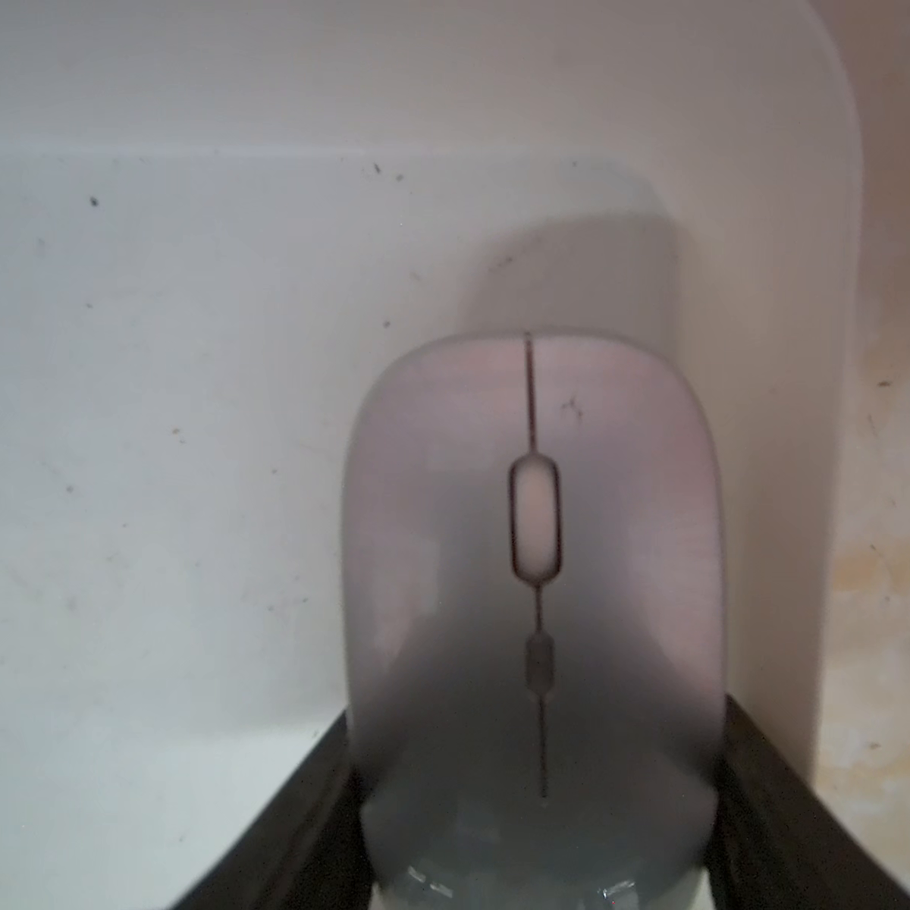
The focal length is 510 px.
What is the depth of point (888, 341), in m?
0.12
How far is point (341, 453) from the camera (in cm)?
9.9
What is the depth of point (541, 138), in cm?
9.5
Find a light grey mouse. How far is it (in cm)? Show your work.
Pixel: (532, 519)
Opposite edges: (346, 628), (723, 615)
Apparent span = sqrt((723 - 346)**2 + (628 - 615)**2) = 377 px
True span ~ 5.3 cm
Distance from the camera = focal length * true span / apparent span = 510 * 5.3 / 377 = 7.2 cm
